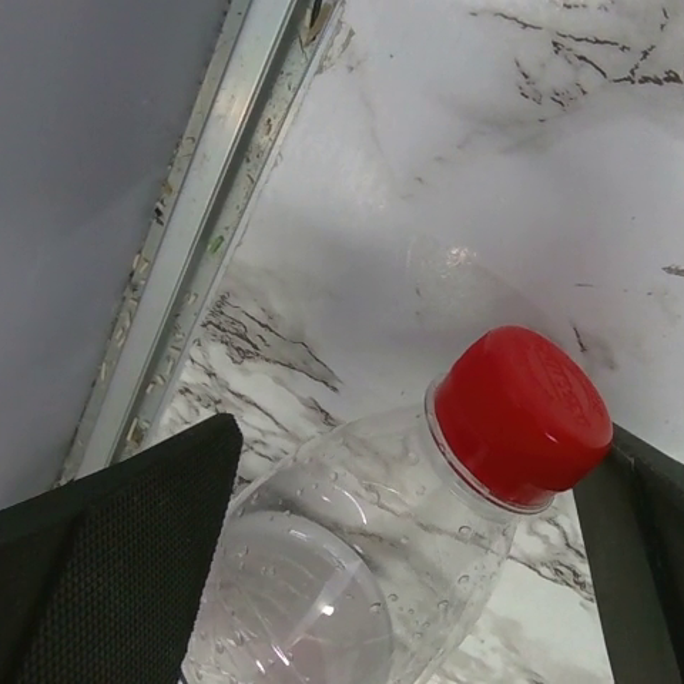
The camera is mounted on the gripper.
(1) How far to the left or right of where the gripper is pointing is the red cap? Roughly is fine. Reply in plain English.
Solution: Laterally, the red cap lies away from the gripper tips by 2 cm to the right.
